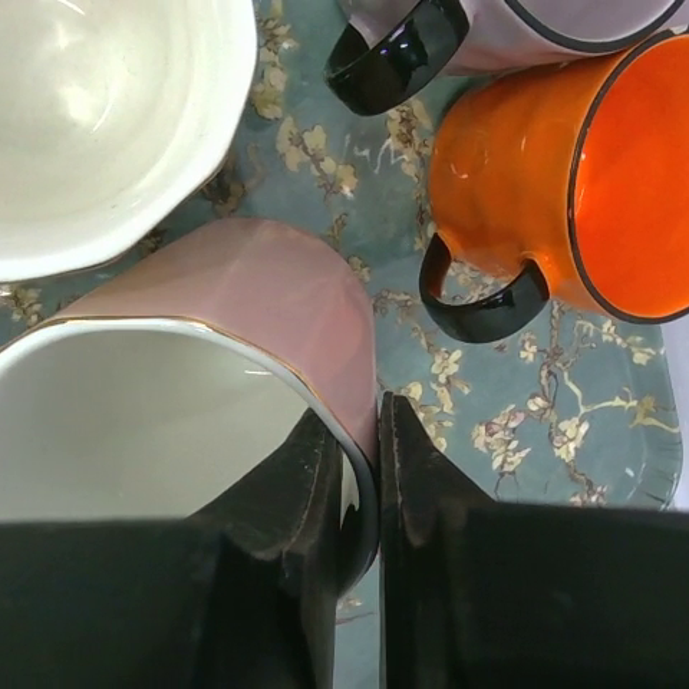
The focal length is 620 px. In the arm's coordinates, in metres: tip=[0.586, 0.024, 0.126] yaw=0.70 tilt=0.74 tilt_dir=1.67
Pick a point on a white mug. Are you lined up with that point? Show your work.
White mug: at (0, 115)
Going straight down, the gripper lands at: (229, 327)
Gap right in the image: about -0.064 m
Gap up in the image: about 0.073 m
Image right, in the arm's axes = (cos(yaw), sin(yaw)) = (cos(0.70), sin(0.70)) = (0.765, 0.644)
Image up, in the arm's axes = (-sin(yaw), cos(yaw)) = (-0.644, 0.765)
Move = gap right * image right + gap up * image up = -0.064 * (0.765, 0.644) + 0.073 * (-0.644, 0.765) = (-0.096, 0.015) m
New position = tip + move = (0.586, 0.024) + (-0.096, 0.015) = (0.490, 0.039) m
Distance to move = sqrt((-0.096)^2 + 0.015^2) = 0.097 m
Lined up (within 0.02 m)? 0.097 >= 0.02, so no
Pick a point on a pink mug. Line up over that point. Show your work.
Pink mug: at (244, 307)
Going straight down, the gripper lands at: (229, 327)
Gap right in the image: about -0.026 m, ignoring height (the point only appears right of the landing spot because of the viewpoint)
Gap up in the image: about 0.034 m
Image right, in the arm's axes = (cos(yaw), sin(yaw)) = (cos(0.70), sin(0.70)) = (0.765, 0.644)
Image up, in the arm's axes = (-sin(yaw), cos(yaw)) = (-0.644, 0.765)
Move = gap right * image right + gap up * image up = -0.026 * (0.765, 0.644) + 0.034 * (-0.644, 0.765) = (-0.042, 0.009) m
New position = tip + move = (0.586, 0.024) + (-0.042, 0.009) = (0.544, 0.033) m
Distance to move = sqrt((-0.042)^2 + 0.009^2) = 0.043 m
Already lined up (within 0.02 m)? 0.043 >= 0.02, so no
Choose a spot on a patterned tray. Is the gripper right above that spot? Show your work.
Patterned tray: at (560, 416)
Going straight down, the gripper lands at: (229, 327)
Gap right in the image: about 0.163 m
Gap up in the image: about -0.067 m
Image right, in the arm's axes = (cos(yaw), sin(yaw)) = (cos(0.70), sin(0.70)) = (0.765, 0.644)
Image up, in the arm's axes = (-sin(yaw), cos(yaw)) = (-0.644, 0.765)
Move = gap right * image right + gap up * image up = 0.163 * (0.765, 0.644) + (-0.067) * (-0.644, 0.765) = (0.168, 0.054) m
New position = tip + move = (0.586, 0.024) + (0.168, 0.054) = (0.754, 0.078) m
Distance to move = sqrt(0.168^2 + 0.054^2) = 0.176 m
Lined up (within 0.02 m)? 0.176 >= 0.02, so no
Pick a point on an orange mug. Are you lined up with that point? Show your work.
Orange mug: at (617, 172)
Going straight down, the gripper lands at: (229, 327)
Gap right in the image: about 0.151 m
Gap up in the image: about 0.053 m
Image right, in the arm's axes = (cos(yaw), sin(yaw)) = (cos(0.70), sin(0.70)) = (0.765, 0.644)
Image up, in the arm's axes = (-sin(yaw), cos(yaw)) = (-0.644, 0.765)
Move = gap right * image right + gap up * image up = 0.151 * (0.765, 0.644) + 0.053 * (-0.644, 0.765) = (0.081, 0.138) m
New position = tip + move = (0.586, 0.024) + (0.081, 0.138) = (0.667, 0.162) m
Distance to move = sqrt(0.081^2 + 0.138^2) = 0.160 m
Lined up (within 0.02 m)? 0.160 >= 0.02, so no
